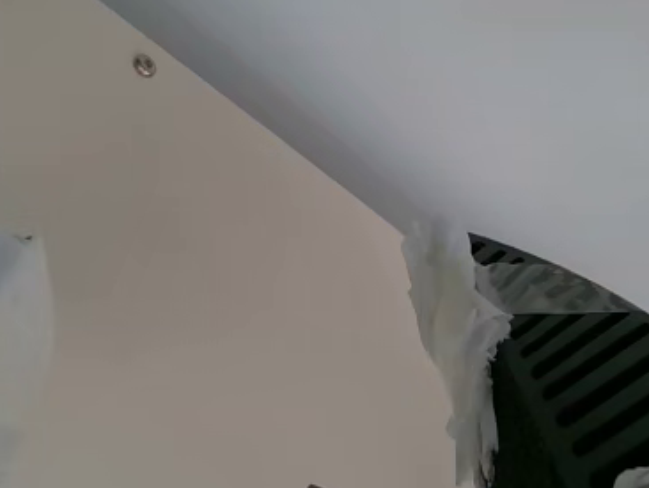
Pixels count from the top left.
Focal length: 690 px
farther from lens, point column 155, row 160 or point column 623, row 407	point column 155, row 160
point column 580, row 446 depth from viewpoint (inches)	3.1
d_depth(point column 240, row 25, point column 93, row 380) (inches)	4.3
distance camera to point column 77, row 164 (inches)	13.3
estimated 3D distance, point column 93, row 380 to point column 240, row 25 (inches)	9.3
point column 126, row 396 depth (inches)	13.0
